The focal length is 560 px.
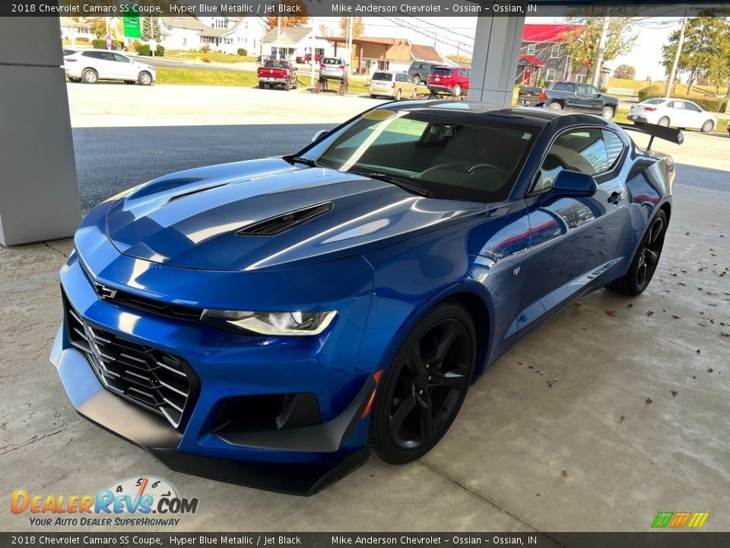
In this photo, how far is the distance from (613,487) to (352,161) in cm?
215

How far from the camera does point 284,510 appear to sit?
86.4 inches

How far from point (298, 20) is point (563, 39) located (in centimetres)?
4717

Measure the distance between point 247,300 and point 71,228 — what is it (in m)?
3.93

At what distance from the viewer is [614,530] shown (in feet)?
7.34

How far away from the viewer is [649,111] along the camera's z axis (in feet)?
80.3

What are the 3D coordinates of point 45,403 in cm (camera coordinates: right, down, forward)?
(-157, 64, 276)

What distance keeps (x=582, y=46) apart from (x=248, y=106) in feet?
95.3

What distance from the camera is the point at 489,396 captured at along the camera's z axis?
313 centimetres

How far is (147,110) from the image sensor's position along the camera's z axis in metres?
15.9

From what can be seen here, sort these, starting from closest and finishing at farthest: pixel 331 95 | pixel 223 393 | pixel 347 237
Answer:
pixel 223 393
pixel 347 237
pixel 331 95

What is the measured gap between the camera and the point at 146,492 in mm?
2252

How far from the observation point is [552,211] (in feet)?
10.1

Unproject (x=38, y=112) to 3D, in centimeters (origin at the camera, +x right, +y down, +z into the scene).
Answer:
(-269, -133, 463)

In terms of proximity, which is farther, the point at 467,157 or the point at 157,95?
the point at 157,95

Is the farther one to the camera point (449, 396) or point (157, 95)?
point (157, 95)

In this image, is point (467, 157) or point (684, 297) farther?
point (684, 297)

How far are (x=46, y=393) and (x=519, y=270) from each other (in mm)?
2460

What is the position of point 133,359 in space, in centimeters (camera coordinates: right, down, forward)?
(-83, 31, 201)

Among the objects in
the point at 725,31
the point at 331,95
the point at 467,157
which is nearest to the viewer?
the point at 467,157

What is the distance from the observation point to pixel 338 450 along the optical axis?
1.98m

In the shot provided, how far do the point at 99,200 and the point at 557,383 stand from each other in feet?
17.9

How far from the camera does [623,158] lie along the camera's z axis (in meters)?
4.16
